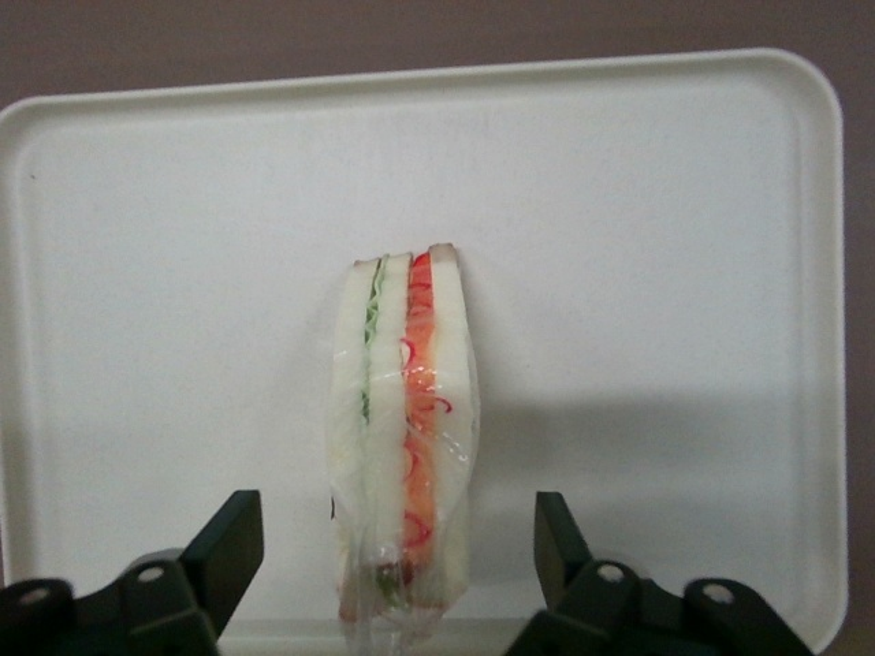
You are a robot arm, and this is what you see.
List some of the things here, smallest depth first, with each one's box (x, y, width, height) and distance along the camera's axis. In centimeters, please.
1. wrapped sandwich: [327, 245, 152, 408]; 17.9 cm
2. white plastic tray: [0, 51, 846, 604]; 23.3 cm

